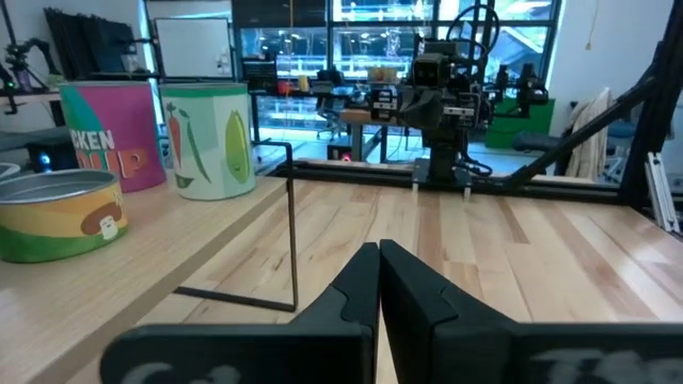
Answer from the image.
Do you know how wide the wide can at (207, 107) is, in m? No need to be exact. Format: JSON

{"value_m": 0.06}

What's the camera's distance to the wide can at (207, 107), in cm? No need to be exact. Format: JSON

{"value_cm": 24}

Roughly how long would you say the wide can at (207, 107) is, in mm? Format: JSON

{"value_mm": 83}

